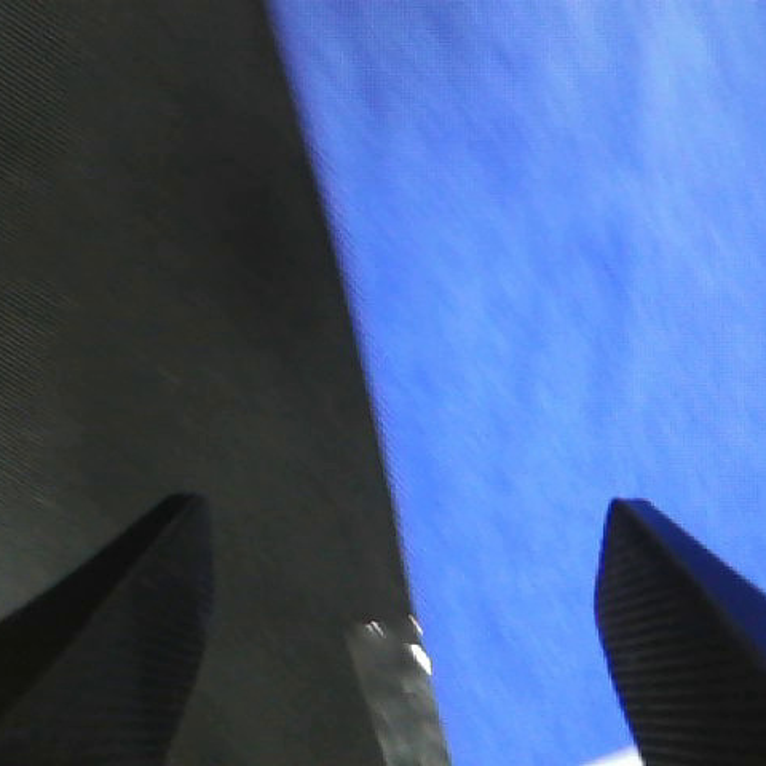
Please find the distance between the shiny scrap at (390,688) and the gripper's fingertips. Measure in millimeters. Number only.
227
